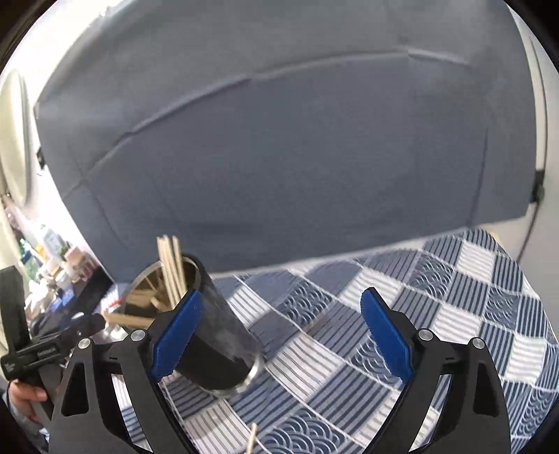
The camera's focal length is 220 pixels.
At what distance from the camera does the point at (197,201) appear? The point at (197,201) has a depth from the camera of 32.1 centimeters.
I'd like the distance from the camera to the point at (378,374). In camera coordinates, the point at (378,374) has a depth of 19.2 centimeters.
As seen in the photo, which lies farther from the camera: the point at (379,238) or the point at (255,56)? Of the point at (379,238) and the point at (255,56), the more distant from the viewpoint is the point at (379,238).
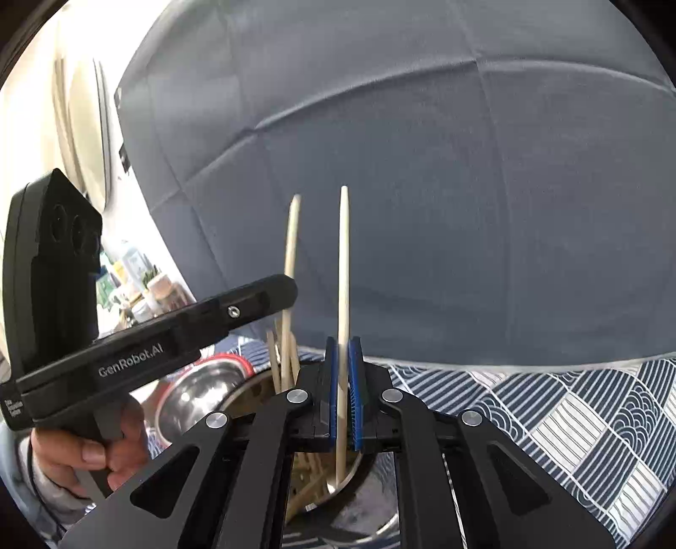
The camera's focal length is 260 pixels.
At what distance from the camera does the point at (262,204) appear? The point at (262,204) has a depth from the camera of 27.1 centimeters.
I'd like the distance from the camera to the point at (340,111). In camera coordinates, the point at (340,111) has a depth of 17.8 centimeters.
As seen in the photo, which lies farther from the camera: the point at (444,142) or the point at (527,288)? Of the point at (444,142) and the point at (527,288), the more distant from the viewpoint is the point at (527,288).
